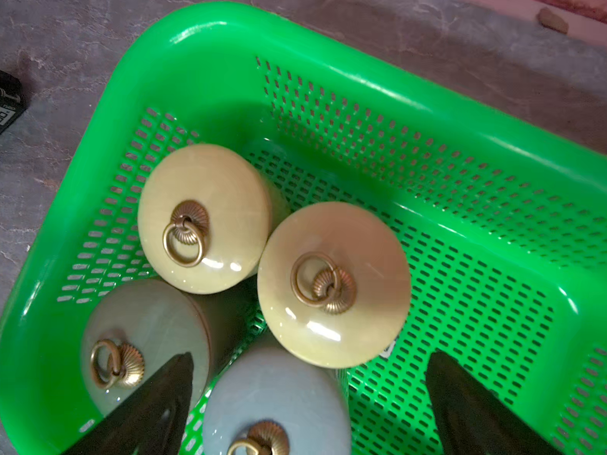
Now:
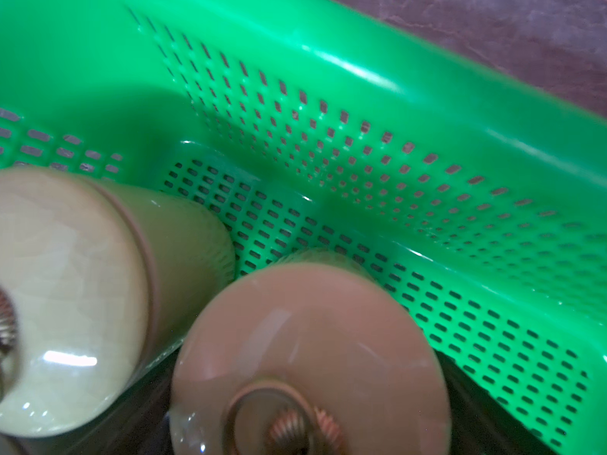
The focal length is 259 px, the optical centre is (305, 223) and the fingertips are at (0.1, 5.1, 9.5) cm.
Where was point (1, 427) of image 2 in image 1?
[187, 287]
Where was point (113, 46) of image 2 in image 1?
[238, 76]
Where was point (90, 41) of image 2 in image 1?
[226, 73]
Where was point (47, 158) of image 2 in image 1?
[182, 145]
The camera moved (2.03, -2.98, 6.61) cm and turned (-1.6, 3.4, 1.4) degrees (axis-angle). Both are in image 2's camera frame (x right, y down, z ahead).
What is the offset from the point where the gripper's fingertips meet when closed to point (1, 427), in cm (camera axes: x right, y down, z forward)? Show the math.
In image 1: (187, 287)
Lens distortion: small
Without the rotation = (187, 287) rotated by (1.6, -3.4, -1.4) degrees = (170, 284)
Disparity in x = 170 - 1 = 169 px
Pixels from centre = 170 - 305 = -135 px
Depth = (focal length · move right - pixels from centre · move ahead) / disparity = (259 · 2.03 - (-135) · 6.61) / 169 = (525.77 - (-892.35)) / 169 = 1418.12 / 169 = 8.4 cm
Right of the camera ≈ -9.9 cm
Down from the camera ≈ 6.2 cm
From the fingertips = (right, down, depth) - fingertips = (-9.9, 6.2, 8.4) - (0.1, 5.1, 9.5) = (-10.0, 1.1, -1.1) cm
Would the fingertips close on that exact spot? no
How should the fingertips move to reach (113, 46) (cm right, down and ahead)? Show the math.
In image 1: (238, 76)
Lens distortion: small
Without the rotation = (238, 76) rotated by (1.6, -3.4, -1.4) degrees = (216, 65)
Disparity in x = 216 - 113 = 103 px
Pixels from centre = 216 - 305 = -89 px
Depth = (focal length · move right - pixels from centre · move ahead) / disparity = (259 · 2.03 - (-89) · 6.61) / 103 = (525.77 - (-588.29)) / 103 = 1114.06 / 103 = 10.8 cm
Right of the camera ≈ -8.0 cm
Down from the camera ≈ -6.9 cm
From the fingertips = (right, down, depth) - fingertips = (-8.0, -6.9, 10.8) - (0.1, 5.1, 9.5) = (-8.1, -12.0, 1.3) cm
Would the fingertips close on that exact spot? no
